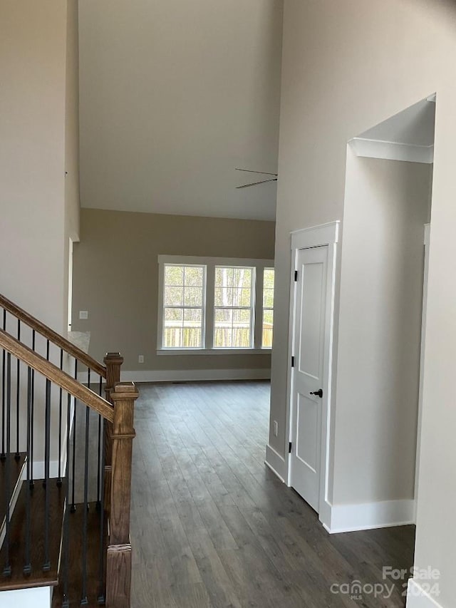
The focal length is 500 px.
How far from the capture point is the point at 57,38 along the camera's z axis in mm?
3877

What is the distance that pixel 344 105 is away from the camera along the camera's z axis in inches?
131

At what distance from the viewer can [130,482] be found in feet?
6.94

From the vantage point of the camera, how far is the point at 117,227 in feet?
26.9

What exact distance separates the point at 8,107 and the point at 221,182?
4075 mm

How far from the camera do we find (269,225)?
29.6 feet

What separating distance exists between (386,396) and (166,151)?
4.78 metres

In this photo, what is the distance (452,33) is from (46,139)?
2938mm

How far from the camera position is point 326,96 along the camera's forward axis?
11.8ft

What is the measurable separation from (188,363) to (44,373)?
676 centimetres

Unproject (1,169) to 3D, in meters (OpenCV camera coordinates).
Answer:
(-1.74, -1.03, 3.82)

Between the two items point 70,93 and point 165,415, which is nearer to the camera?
point 70,93

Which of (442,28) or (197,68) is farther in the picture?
(197,68)

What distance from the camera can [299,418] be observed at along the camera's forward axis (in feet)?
13.0

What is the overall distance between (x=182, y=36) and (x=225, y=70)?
628 mm

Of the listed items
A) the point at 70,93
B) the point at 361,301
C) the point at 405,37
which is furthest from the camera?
the point at 70,93

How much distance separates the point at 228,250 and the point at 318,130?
512cm

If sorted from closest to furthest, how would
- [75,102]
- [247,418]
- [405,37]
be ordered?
1. [405,37]
2. [75,102]
3. [247,418]

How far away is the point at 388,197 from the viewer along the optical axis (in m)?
3.36

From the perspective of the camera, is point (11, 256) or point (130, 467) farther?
point (11, 256)

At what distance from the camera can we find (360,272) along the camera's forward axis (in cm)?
335

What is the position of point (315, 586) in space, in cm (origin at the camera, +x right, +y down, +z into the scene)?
(48, 155, 272)

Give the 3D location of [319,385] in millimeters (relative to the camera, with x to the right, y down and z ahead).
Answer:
(666, 591, 3615)
